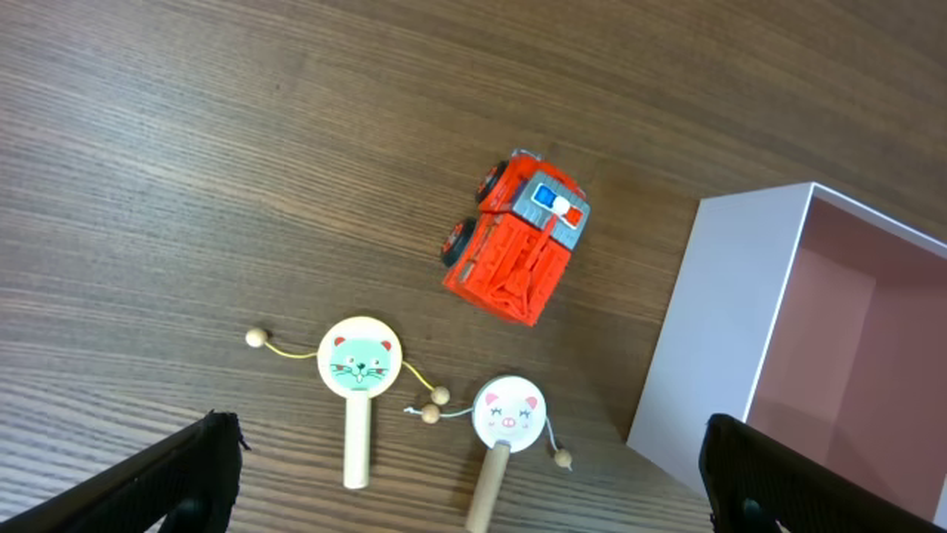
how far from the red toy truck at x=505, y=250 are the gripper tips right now about 162mm
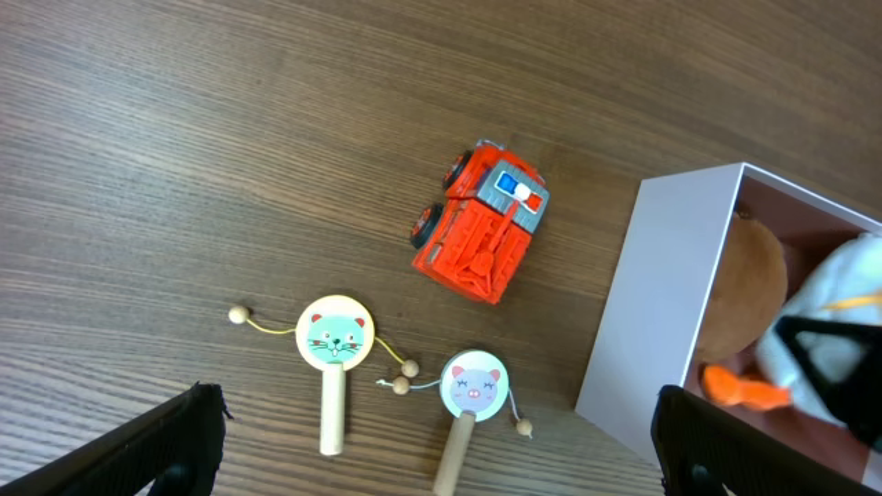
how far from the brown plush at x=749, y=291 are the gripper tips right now about 285mm
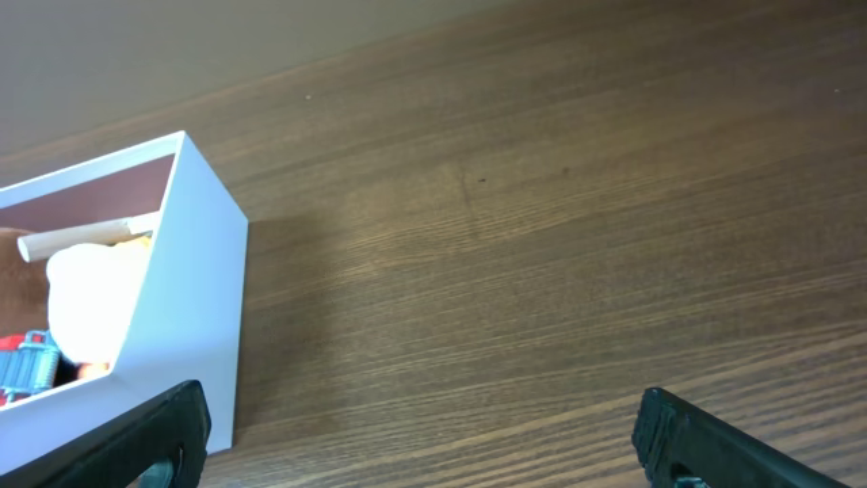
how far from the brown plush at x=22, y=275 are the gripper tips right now about 305mm
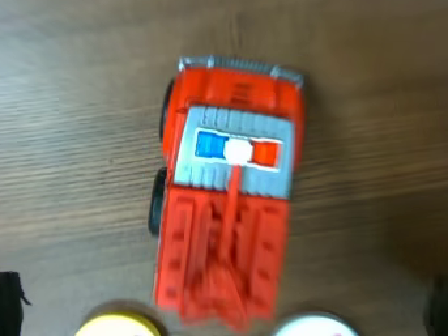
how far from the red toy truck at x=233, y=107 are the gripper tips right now about 72mm
